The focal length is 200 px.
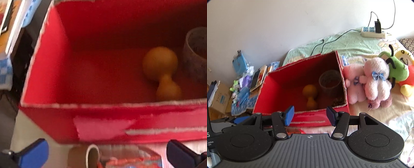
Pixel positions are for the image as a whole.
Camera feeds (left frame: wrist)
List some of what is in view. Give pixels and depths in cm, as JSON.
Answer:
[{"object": "big open red cardboard box", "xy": [152, 126], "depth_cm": 21.5}, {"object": "yellow-orange gourd-shaped toy", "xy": [161, 68], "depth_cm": 29.5}]

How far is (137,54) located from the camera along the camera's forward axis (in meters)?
0.374

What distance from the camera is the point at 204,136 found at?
0.253 m

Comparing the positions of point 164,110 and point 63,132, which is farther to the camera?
point 63,132

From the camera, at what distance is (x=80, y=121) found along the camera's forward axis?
8.20 inches

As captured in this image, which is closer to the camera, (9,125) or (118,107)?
(118,107)

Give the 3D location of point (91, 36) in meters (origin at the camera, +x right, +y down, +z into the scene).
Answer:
(-0.021, -0.087, 0.362)

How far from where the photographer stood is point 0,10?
518mm

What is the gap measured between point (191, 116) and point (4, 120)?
0.959 m

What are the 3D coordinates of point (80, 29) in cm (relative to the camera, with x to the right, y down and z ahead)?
(-4.1, -9.7, 34.8)

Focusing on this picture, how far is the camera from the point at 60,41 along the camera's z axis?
32.9 cm

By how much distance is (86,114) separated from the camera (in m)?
0.195

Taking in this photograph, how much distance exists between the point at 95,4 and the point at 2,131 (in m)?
0.855

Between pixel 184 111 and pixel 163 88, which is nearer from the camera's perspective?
pixel 184 111

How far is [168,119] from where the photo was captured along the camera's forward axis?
198 millimetres

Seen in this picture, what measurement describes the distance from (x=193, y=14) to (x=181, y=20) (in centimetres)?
2.5

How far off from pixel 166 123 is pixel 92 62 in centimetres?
21.0

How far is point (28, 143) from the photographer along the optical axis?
31.3cm
